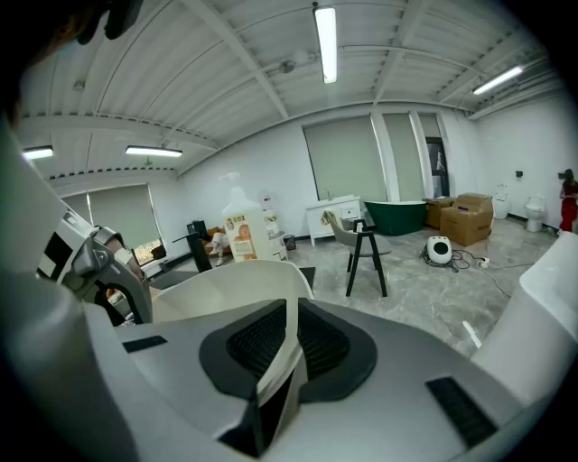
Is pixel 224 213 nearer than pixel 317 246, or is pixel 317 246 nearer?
pixel 224 213

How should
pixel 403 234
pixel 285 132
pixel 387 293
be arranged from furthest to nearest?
1. pixel 285 132
2. pixel 403 234
3. pixel 387 293

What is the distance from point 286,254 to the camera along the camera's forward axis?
249.2cm

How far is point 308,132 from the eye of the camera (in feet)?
8.48

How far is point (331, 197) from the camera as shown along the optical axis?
2.78 meters

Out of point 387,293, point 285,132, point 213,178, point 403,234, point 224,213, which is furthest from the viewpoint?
point 213,178

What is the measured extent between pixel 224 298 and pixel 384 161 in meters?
3.40

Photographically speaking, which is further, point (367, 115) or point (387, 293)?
point (367, 115)

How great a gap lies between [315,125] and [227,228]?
10.666ft

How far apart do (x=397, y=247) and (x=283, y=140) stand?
2984mm

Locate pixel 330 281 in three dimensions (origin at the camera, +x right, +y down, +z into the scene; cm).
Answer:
(44.8, 54.7, 143.1)

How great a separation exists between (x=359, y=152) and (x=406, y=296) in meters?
2.80

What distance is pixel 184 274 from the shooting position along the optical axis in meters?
0.57

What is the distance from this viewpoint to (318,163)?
8.927 feet

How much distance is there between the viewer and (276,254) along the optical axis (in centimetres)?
220.6

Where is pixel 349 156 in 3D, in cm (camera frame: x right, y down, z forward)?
(124.0, -159.7, 255.4)

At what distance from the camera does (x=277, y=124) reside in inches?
100.15

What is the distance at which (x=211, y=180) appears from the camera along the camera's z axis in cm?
322.9

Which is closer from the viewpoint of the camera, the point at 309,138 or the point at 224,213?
the point at 224,213

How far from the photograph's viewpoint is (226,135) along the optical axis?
2663mm

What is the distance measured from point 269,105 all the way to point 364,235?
276.3 cm

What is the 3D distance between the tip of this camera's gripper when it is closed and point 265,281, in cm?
18.1

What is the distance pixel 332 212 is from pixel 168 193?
14.779 feet

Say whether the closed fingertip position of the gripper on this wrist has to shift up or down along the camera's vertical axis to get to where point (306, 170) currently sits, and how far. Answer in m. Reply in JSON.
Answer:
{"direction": "up", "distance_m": 1.338}

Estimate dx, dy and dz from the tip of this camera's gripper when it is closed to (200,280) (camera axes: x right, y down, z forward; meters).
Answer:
(-0.200, 0.058, 0.163)

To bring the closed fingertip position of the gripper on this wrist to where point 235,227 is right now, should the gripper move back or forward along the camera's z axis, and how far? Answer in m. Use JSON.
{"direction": "forward", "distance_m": 0.217}

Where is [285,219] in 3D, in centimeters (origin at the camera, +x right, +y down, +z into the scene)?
(-10.5, -27.2, 307.1)
